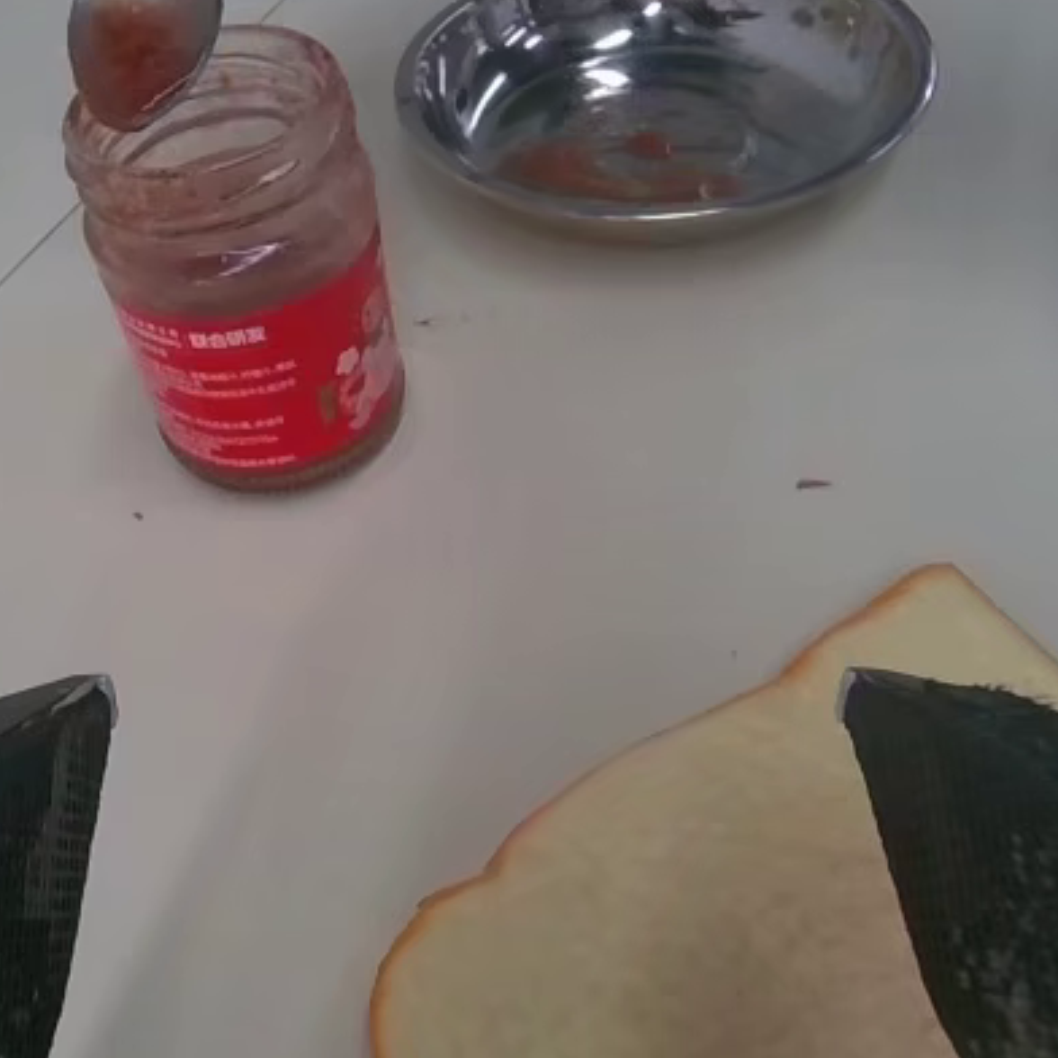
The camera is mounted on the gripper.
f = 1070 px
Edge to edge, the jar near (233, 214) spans 5.5 centimetres.
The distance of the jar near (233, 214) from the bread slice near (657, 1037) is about 15.5 centimetres.
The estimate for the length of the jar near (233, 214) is 8.3 centimetres.
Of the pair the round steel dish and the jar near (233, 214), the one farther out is the round steel dish.
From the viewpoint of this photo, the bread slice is 16.2 centimetres away.
